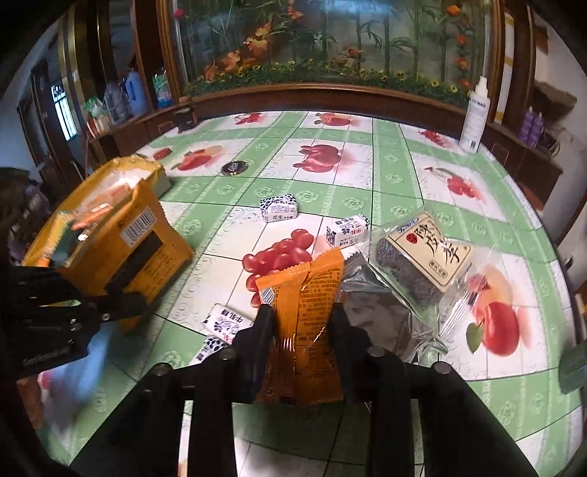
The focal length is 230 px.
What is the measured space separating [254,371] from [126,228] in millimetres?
130

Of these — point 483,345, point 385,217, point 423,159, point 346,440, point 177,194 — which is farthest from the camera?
point 423,159

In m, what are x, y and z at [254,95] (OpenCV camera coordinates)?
(-0.238, -0.826, 0.963)

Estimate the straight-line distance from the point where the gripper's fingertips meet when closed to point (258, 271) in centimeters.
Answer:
6.1

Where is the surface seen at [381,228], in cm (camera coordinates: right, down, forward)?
(7.6, -2.3, 20.1)

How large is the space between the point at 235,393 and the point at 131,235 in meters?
0.131

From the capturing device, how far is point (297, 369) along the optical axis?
0.337ft

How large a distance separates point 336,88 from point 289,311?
111.2cm

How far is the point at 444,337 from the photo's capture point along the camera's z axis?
0.421 feet

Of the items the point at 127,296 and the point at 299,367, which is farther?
the point at 127,296

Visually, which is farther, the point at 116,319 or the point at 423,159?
the point at 423,159

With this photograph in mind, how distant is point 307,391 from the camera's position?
0.098m

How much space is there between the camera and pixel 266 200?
207 mm

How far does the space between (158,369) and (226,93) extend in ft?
4.328

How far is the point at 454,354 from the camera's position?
0.119 m

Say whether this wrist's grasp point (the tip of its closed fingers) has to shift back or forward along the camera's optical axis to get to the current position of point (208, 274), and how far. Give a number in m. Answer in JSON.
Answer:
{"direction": "forward", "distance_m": 0.047}

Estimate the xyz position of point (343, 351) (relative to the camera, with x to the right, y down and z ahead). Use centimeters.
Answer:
(1.7, 3.9, 8.2)

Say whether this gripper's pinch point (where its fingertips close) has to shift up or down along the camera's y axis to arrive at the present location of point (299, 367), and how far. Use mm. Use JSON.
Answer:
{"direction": "down", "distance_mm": 21}

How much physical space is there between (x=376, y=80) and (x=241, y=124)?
851 millimetres

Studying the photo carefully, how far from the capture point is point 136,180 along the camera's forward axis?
0.293m

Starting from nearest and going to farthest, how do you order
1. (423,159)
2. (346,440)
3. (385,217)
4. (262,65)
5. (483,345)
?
(346,440), (483,345), (385,217), (423,159), (262,65)

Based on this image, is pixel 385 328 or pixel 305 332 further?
pixel 385 328

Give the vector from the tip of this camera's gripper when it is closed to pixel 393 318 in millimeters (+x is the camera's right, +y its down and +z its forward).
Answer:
(61, 7, 7)

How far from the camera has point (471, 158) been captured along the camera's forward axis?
316 millimetres

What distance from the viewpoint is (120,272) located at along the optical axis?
0.404ft

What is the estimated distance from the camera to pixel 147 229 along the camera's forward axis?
5.47 inches

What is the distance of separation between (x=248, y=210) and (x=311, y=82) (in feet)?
3.544
